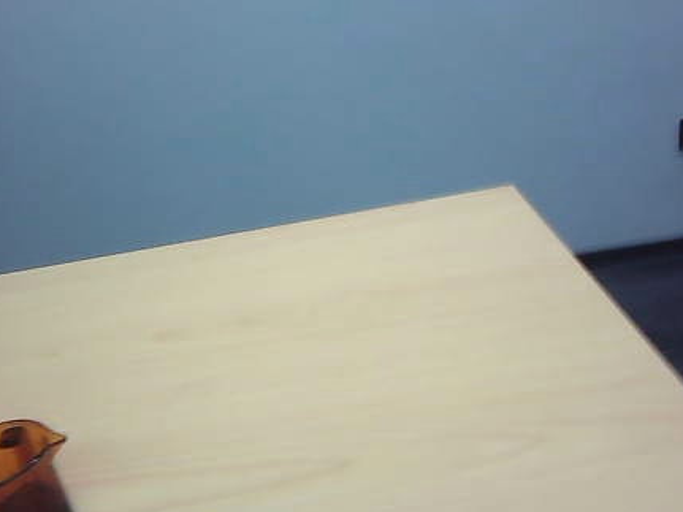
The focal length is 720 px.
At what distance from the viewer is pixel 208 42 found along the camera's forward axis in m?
1.61

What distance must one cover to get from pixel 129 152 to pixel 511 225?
1.25 metres

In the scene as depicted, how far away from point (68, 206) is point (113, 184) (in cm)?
12.9

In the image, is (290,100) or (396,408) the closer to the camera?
(396,408)

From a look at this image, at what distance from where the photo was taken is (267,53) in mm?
1642

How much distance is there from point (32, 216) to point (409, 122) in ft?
3.15

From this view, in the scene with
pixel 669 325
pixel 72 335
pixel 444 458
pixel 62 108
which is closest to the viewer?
pixel 444 458

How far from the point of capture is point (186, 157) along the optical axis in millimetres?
1727

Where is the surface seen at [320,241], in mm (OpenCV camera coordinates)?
(-20, -14, 706)

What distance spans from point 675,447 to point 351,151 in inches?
56.61

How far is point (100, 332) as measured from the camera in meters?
0.61

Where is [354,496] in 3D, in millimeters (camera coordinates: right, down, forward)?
(7, 133, 396)

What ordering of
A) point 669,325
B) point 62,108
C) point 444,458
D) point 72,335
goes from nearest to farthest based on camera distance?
1. point 444,458
2. point 72,335
3. point 62,108
4. point 669,325

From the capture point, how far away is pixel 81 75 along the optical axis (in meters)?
1.61

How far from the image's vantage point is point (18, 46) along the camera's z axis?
1.57 m

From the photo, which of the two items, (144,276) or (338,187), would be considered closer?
(144,276)

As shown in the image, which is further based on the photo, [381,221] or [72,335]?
[381,221]

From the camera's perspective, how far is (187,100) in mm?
1666

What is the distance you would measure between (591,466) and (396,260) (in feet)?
0.94

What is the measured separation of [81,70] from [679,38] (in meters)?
1.41

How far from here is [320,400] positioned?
47.7cm

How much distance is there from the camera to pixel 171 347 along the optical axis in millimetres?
567

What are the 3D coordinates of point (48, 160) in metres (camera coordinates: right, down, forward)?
(-0.700, -0.227, 1.697)
